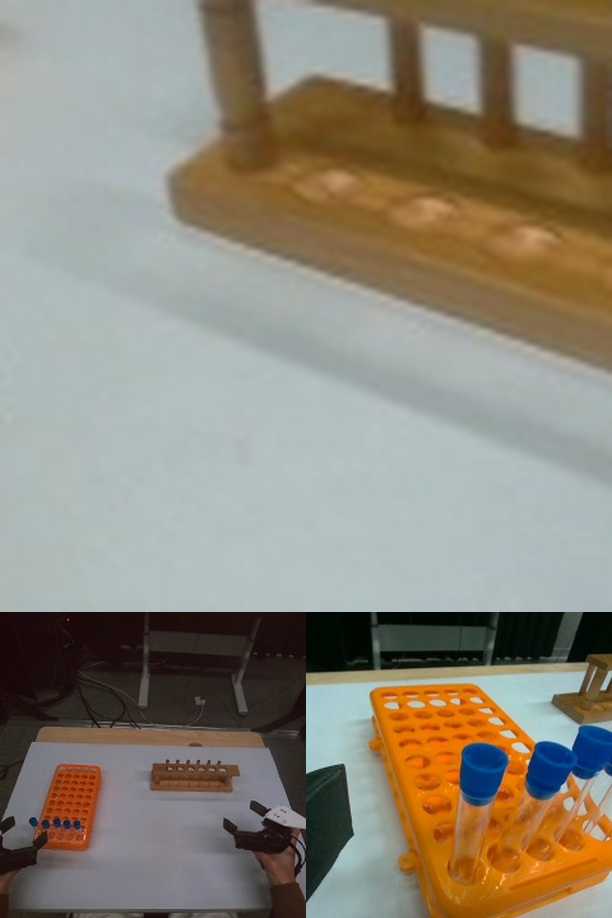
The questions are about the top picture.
The spot at [31, 291] farther than the spot at [575, 377] by? A rough figure will do. Say it as you would aloud. Fifty-six millimetres
What's the 3D distance the spot at [138, 393] to the spot at [31, 291]? A rough figure will do. Say it as you would aloud. Fifty-eight millimetres
How much distance separates the camera from the spot at [3, 490]? A rough figure will do. Say it as you would aloud. Two hundred seventy-six millimetres
What's the depth of the spot at [314, 240] in this frame? A rough figure will do. Say it as you would aloud. Three hundred twenty millimetres
Let me know the depth of the spot at [138, 393]. A rough figure will do. Say it as you would aloud. Two hundred ninety-five millimetres
Work out how far the spot at [421, 286] is from the camera's viewpoint. A rough figure will do. Say it as you would aloud. Three hundred two millimetres
What's the distance from my viewpoint to the spot at [257, 427]? A rough figure will do. Say it as you would aloud. Two hundred eighty millimetres
